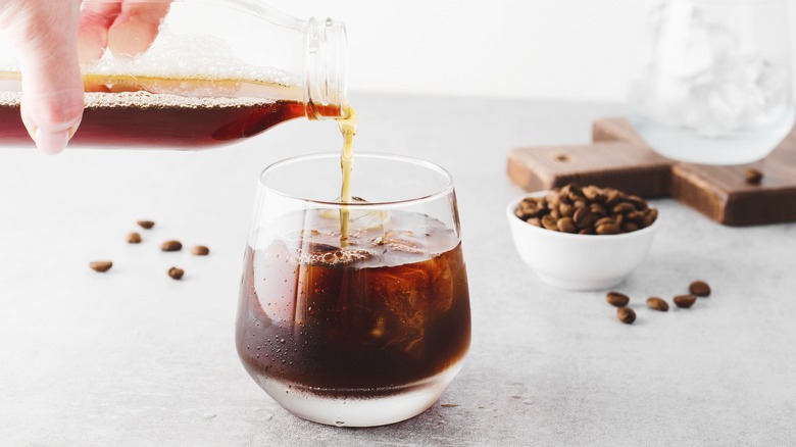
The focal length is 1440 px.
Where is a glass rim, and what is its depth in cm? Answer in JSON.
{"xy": [359, 156], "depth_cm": 58.6}
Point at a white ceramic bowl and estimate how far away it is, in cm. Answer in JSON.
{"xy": [578, 252], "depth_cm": 68.9}
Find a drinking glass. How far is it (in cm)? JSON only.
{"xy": [354, 290], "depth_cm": 53.3}
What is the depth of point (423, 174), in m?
0.582
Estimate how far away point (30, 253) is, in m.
0.745
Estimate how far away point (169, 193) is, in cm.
84.9
